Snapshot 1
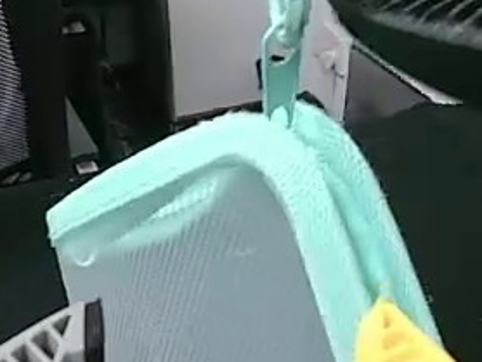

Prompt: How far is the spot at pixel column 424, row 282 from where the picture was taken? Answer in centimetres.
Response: 46.8 cm

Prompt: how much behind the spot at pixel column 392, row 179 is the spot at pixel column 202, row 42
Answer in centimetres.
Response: 106.5 cm

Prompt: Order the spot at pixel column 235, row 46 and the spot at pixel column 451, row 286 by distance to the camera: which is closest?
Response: the spot at pixel column 451, row 286

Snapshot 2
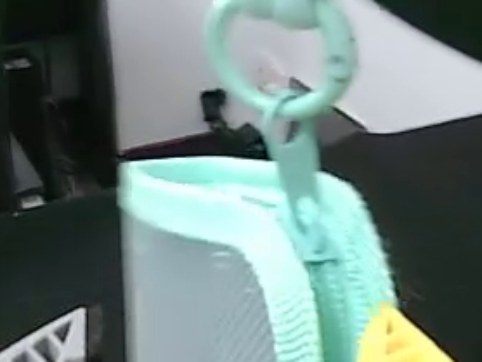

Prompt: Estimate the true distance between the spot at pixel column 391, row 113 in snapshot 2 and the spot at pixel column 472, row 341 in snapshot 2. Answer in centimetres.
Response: 95.3 cm

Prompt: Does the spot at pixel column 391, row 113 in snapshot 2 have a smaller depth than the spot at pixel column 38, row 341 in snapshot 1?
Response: no

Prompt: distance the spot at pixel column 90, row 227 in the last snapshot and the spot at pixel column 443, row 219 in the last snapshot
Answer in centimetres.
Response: 25.7 cm

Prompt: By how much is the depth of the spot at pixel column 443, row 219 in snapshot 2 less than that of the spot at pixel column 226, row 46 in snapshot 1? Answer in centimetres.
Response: 110.0 cm

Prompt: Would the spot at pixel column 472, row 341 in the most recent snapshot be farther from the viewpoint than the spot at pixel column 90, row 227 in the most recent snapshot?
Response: no

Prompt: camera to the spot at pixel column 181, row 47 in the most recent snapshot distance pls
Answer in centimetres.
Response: 168.4 cm

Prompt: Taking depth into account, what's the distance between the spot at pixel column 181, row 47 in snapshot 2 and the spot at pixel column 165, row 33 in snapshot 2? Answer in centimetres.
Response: 4.6 cm

